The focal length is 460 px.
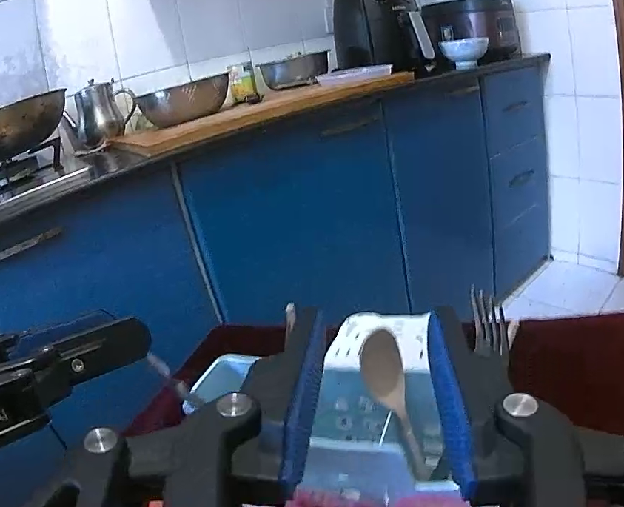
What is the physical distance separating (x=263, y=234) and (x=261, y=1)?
827 mm

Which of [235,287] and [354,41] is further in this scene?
[354,41]

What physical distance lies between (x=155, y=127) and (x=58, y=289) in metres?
0.452

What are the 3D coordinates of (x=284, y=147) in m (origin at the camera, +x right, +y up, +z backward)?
(-0.052, 0.192, -0.818)

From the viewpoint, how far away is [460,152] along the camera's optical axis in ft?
3.699

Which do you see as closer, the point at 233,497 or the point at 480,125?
the point at 233,497

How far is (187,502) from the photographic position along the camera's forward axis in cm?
6.3

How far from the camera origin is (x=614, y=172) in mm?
1263

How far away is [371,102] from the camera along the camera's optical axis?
2.972 feet

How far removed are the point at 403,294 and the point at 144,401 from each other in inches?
26.02

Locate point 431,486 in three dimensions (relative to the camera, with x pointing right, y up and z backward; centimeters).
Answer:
(6.2, -13.1, -22.3)

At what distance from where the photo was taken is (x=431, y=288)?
1.179 meters

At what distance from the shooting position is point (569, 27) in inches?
45.85

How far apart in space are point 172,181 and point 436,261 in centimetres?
72.8

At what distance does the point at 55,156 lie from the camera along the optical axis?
81.5cm

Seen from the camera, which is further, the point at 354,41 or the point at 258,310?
the point at 354,41

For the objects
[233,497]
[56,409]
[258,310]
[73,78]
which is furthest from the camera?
[73,78]

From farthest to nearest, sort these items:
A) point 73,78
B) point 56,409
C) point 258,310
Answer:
point 73,78 → point 258,310 → point 56,409

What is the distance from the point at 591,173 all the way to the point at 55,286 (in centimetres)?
156.7

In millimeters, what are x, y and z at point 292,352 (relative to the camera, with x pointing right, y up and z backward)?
(-5, -23, -105)

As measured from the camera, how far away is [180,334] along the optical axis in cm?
78.2

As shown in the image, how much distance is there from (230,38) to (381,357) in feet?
3.946

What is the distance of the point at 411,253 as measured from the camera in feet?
3.592
